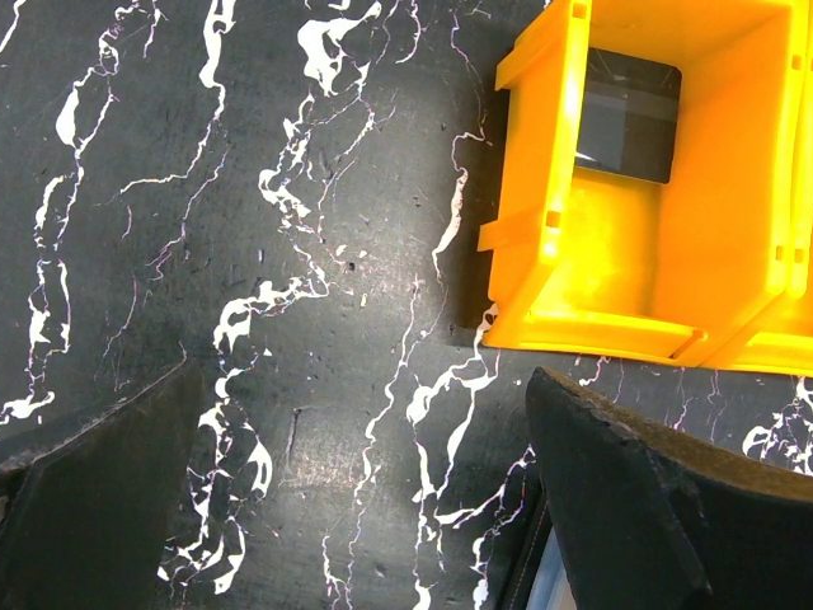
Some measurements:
Q1. Does the end effector need a leftward or rightward shift to align with the card holder seen at column 541, row 578?
A1. Right

Q2. How far to the side of the end effector does the dark card seen at column 628, row 115 lie? Round it.
A2. Right by 0.15 m

Q3. How far must the end effector move forward until its tips are level with the dark card seen at column 628, row 115? Round it.
A3. 0.20 m

Q4. So how far away from us is the card holder seen at column 541, row 578 in this picture? Round it.
A4. 0.30 m

